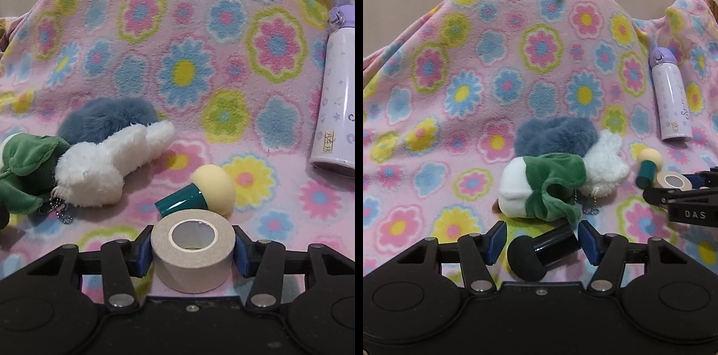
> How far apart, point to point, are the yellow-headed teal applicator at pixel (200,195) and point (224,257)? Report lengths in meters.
0.063 meters
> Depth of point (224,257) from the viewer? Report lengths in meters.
0.103 meters
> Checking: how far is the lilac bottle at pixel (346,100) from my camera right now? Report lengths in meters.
0.166 meters
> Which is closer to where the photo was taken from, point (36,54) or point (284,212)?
point (284,212)
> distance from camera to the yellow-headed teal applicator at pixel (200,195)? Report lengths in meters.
0.162 meters
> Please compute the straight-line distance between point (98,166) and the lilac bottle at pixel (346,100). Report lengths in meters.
0.208 meters
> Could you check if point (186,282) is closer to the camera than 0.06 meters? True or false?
false
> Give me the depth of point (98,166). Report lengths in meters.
0.158 meters
